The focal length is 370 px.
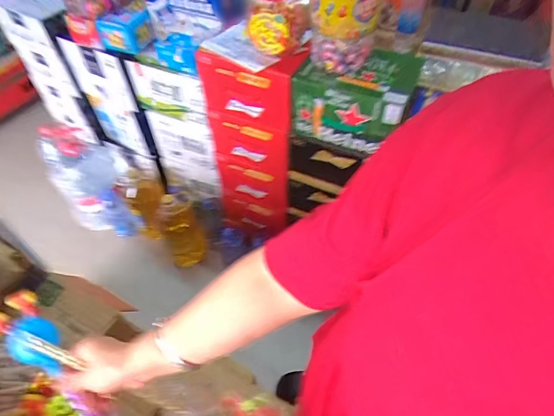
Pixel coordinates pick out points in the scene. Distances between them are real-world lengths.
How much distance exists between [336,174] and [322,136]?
119mm

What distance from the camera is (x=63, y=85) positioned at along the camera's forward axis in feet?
5.125

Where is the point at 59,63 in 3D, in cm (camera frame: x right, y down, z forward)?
(-85.1, -56.4, 144.9)

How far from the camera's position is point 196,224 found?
1.469 meters

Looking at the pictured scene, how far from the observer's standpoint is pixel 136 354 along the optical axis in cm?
44.1

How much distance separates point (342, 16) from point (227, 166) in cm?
61.7

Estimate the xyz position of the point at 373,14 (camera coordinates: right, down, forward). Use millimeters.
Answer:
(209, -421, 805)

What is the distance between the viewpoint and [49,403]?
1.831 feet

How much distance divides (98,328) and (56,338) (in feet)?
0.765

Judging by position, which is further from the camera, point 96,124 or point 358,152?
point 96,124

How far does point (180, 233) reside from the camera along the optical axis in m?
1.442

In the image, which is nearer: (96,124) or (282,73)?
(282,73)

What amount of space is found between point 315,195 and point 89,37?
3.166 ft

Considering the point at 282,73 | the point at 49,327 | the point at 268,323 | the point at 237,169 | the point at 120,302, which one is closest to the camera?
the point at 268,323

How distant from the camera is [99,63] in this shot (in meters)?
1.347

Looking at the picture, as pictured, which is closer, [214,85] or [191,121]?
[214,85]

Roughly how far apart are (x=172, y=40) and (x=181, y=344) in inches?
41.63

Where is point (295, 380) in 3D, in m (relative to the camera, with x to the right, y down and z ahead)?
(0.063, 0.582, 1.253)

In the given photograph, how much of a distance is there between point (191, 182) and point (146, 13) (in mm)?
638

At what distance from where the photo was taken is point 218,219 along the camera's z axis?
59.74 inches

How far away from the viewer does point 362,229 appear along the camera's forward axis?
0.296 meters

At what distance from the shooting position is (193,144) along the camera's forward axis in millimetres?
1388

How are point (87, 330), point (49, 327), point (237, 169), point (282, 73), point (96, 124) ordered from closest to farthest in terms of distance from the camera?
point (49, 327)
point (87, 330)
point (282, 73)
point (237, 169)
point (96, 124)
